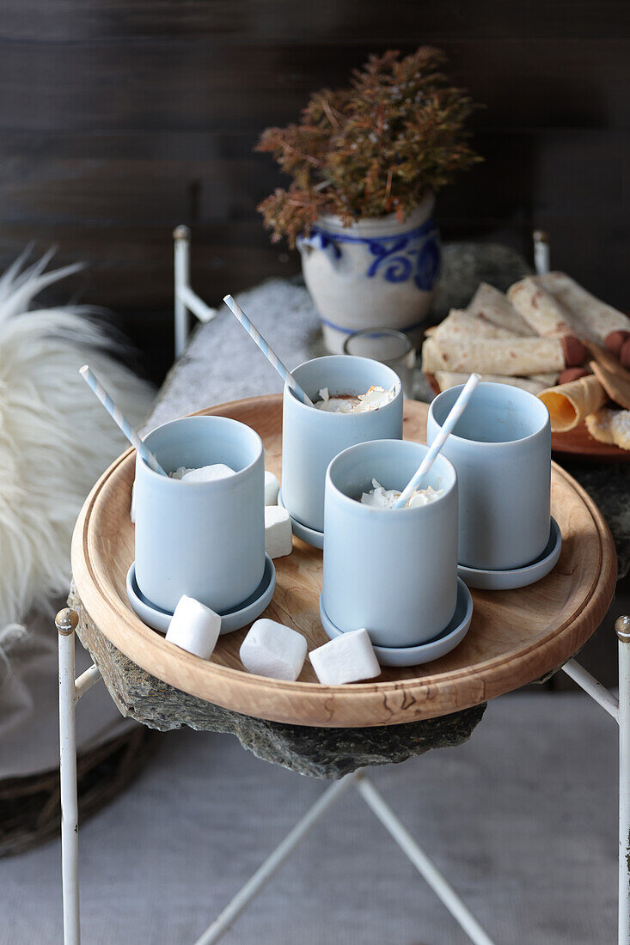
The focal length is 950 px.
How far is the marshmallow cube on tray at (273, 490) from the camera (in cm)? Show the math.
Edge pixels: (269, 471), (269, 505)
Real span ≈ 3.1 cm
Span in pixels = 505 - 471 = 34 px
Distance from the camera = focal length * real span / span in pixels = 950 * 3.1 / 34 = 86.6 cm
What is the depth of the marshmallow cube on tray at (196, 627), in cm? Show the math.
Edge pixels: (171, 617), (218, 637)
Real span ≈ 3.6 cm
Span in pixels = sqrt((218 - 171)^2 + (637 - 617)^2) = 51 px
Distance from the camera = focal length * real span / span in pixels = 950 * 3.6 / 51 = 67.1 cm
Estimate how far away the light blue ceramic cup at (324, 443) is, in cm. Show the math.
Edge pixels: (322, 356), (322, 532)
Real span ≈ 14.6 cm
Span in pixels = 532 - 356 = 176 px
Distance from the camera = focal length * real span / span in pixels = 950 * 14.6 / 176 = 78.8 cm
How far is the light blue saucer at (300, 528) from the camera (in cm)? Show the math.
Edge pixels: (277, 502), (322, 548)
Real span ≈ 5.6 cm
Span in pixels = sqrt((322 - 277)^2 + (548 - 502)^2) = 64 px
Distance from the camera = focal length * real span / span in pixels = 950 * 5.6 / 64 = 83.1 cm
